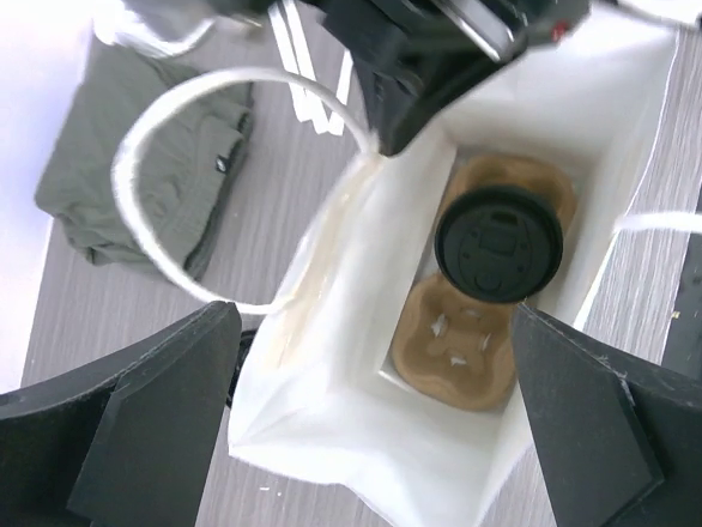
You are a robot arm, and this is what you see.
**Question:** In which direction and by how much should the end effector translate sideways to align with the green cloth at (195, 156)?
**Answer:** 7.5 inches left

**Question:** The black lid on the left side of the tool?
**Answer:** No

**Question:** The brown cup carrier — depth?
**Answer:** ~17.1 inches

**Question:** how much to nudge the hand left or right for the brown cup carrier
**Answer:** 2.6 inches right

**Question:** Looking down the gripper's axis, how far ahead of the tips is the black lid?
**Answer:** ~6.3 inches

